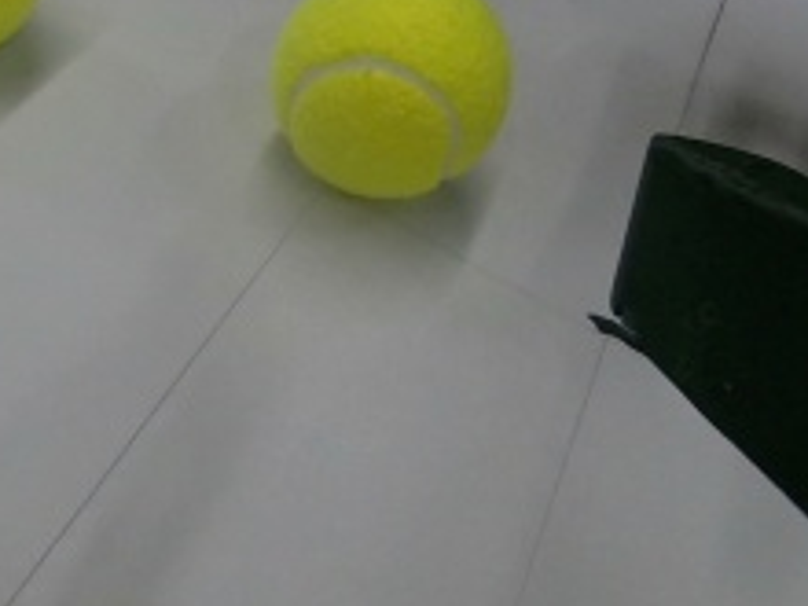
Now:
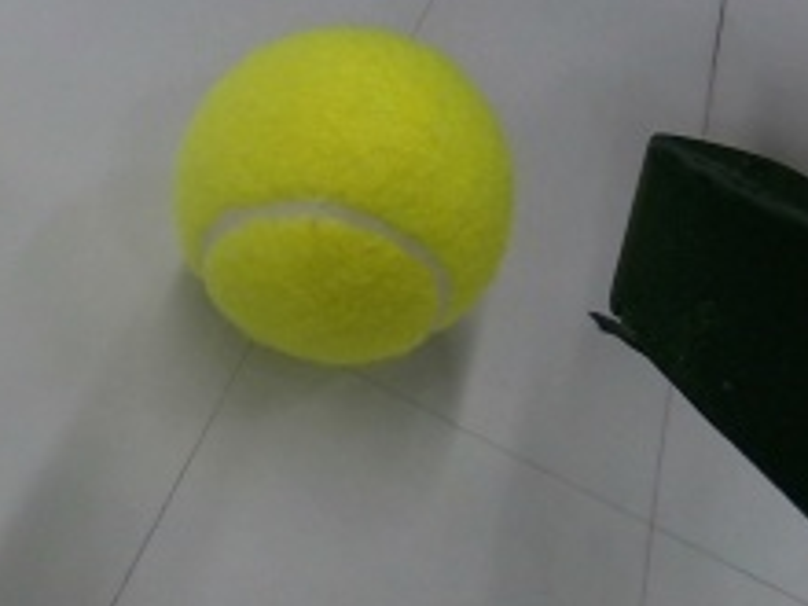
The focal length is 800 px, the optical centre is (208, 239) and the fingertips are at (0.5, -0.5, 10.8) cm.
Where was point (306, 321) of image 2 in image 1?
[358, 145]
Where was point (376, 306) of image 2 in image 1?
[407, 134]
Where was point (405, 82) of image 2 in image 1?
out of view
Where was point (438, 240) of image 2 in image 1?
[451, 90]
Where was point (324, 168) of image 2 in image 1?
[377, 36]
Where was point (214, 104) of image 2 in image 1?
[303, 6]
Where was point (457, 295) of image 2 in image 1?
[464, 138]
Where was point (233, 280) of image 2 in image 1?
[310, 120]
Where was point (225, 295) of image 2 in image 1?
[304, 134]
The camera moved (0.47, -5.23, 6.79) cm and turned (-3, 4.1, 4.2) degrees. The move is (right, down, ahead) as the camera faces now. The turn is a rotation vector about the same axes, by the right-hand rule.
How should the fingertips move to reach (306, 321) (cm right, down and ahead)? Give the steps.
Same point in image 1: (358, 145)
Lens distortion: small
Corrected for the turn = (358, 145) rotated by (3, -4.1, -4.2) degrees = (292, 95)
Shift in y = 95 - 321 = -226 px
Pixels from centre = 95 - 239 = -144 px
Depth = (focal length × move down - pixels from centre × move ahead) / shift = (800 × (-5.23) - (-144) × 6.79) / (-226) = (-4184 - (-977.76)) / (-226) = -3206.24 / (-226) = 14.2 cm
Right of the camera = (x - centre x) × depth / focal length = (306 - 208) × 14.2 / 800 = 1.7 cm
Down from the camera = (y - centre y) × depth / focal length = (321 - 239) × 14.2 / 800 = 1.5 cm
Offset = (right, down, depth) - fingertips = (1.7, 1.5, 14.2) - (0.5, -0.5, 10.8) = (1.2, 2.0, 3.4) cm
Between the fingers? no
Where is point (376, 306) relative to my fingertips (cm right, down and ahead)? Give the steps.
Same point in image 1: (407, 134)
Lens distortion: small
Corrected for the turn = (407, 134) rotated by (3, -4.1, -4.2) degrees = (339, 81)
Shift in y = 81 - 306 = -225 px
Pixels from centre = 81 - 239 = -158 px
Depth = (focal length × move down - pixels from centre × move ahead) / shift = (800 × (-5.23) - (-158) × 6.79) / (-225) = (-4184 - (-1072.82)) / (-225) = -3111.18 / (-225) = 13.8 cm
Right of the camera = (x - centre x) × depth / focal length = (376 - 208) × 13.8 / 800 = 2.9 cm
Down from the camera = (y - centre y) × depth / focal length = (306 - 239) × 13.8 / 800 = 1.2 cm
Offset = (right, down, depth) - fingertips = (2.9, 1.2, 13.8) - (0.5, -0.5, 10.8) = (2.4, 1.7, 3.0) cm
Between the fingers? no
